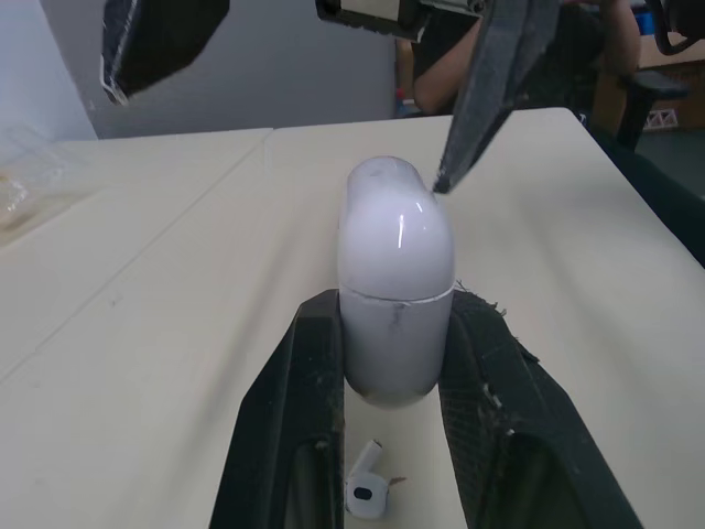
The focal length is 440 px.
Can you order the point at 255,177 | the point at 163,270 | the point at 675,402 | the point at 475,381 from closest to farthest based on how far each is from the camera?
the point at 475,381 < the point at 675,402 < the point at 163,270 < the point at 255,177

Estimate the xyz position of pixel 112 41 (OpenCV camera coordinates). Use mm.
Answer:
(-56, -52, 99)

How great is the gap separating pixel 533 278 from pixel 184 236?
295mm

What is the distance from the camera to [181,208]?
1.473ft

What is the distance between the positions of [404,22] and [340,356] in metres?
0.118

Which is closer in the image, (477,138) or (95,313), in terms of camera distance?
(477,138)

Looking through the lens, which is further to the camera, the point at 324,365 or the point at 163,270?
the point at 163,270

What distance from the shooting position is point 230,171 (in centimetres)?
53.0

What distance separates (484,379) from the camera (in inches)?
2.50

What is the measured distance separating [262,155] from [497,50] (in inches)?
20.42

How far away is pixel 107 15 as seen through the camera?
0.100 m

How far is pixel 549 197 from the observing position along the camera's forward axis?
35.6 cm

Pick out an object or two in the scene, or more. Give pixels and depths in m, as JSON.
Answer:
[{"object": "earbud case", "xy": [394, 274], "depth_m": 0.070}]

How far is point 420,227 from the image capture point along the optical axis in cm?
7.1

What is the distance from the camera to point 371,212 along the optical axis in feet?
0.239

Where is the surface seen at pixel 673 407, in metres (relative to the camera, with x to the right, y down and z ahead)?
(0.134, 0.059, 0.178)

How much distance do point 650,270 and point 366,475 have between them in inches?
8.35

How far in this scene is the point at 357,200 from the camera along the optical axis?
7.8 centimetres
